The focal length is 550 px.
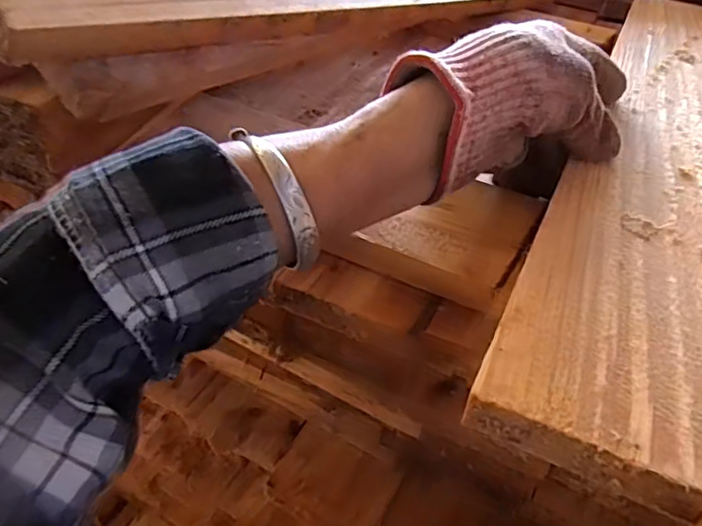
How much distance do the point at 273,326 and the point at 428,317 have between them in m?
0.091

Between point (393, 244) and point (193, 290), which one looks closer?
point (193, 290)

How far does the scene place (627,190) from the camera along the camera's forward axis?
0.856 ft

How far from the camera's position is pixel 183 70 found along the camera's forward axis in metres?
0.259

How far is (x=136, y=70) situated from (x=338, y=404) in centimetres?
20.6

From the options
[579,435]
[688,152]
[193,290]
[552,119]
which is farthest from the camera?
[688,152]

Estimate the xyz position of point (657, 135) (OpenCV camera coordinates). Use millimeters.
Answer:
(177, -74, 300)

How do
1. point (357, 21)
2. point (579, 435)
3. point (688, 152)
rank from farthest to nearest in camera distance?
1. point (357, 21)
2. point (688, 152)
3. point (579, 435)

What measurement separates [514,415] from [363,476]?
8.09 inches

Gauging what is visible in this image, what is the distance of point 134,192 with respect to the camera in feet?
0.610

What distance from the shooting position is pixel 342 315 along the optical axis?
0.258 m

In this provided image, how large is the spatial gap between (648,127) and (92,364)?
1.000ft

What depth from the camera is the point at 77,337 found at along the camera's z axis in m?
0.177

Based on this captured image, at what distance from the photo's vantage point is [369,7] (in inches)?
12.81

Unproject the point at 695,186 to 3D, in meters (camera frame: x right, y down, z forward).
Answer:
(0.174, -0.039, 0.264)

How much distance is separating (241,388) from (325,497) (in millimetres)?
98

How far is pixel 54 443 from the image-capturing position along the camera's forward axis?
181 mm

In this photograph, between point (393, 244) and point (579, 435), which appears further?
point (393, 244)

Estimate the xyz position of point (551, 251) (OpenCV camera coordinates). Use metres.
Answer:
(0.085, -0.005, 0.227)

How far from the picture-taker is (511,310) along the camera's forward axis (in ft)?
0.668

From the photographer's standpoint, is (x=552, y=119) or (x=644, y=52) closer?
(x=552, y=119)

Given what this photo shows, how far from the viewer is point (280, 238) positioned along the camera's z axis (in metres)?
0.209

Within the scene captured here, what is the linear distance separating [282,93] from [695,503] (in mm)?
351
